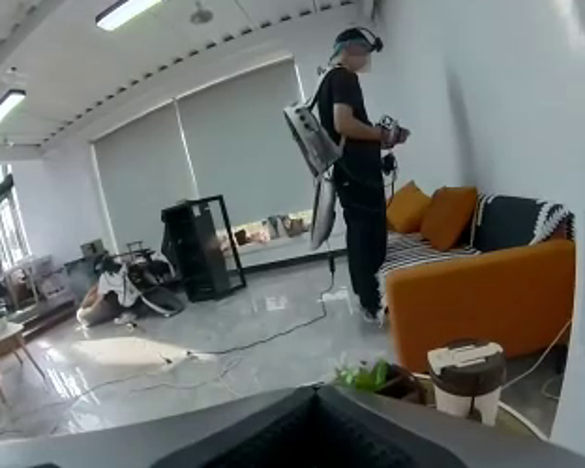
Q1. How far from the orange sofa located at [505, 274] is point [269, 238]? (in meters) Tell me briefly.
A1. Somewhere around 2.97 meters.

Q2. What's the camera depth reading for point [117, 165]? (in meters) Tell me briefly.
A2. Somewhere near 3.89 meters.

Q3. Estimate the camera's range to point [375, 188]. (in meters) Answer in a sentence.
A3. It's 1.43 meters away.

